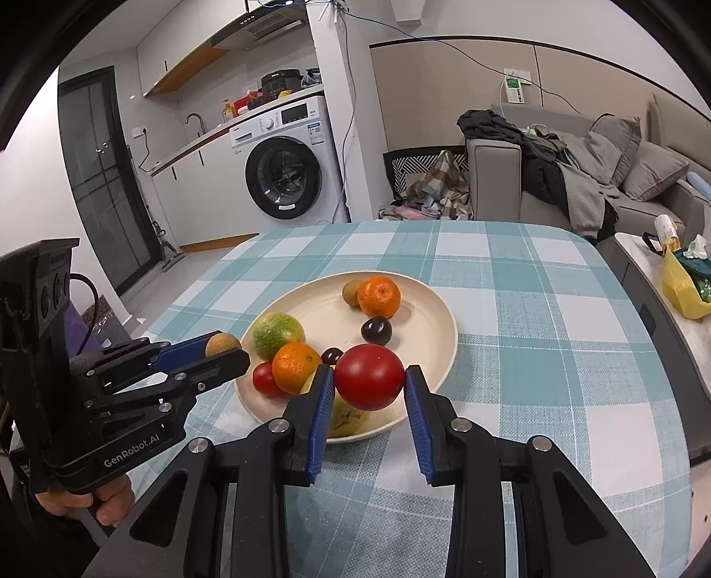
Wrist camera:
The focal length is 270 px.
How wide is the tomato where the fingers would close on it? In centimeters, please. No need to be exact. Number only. 3
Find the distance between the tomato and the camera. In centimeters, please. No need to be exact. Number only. 11
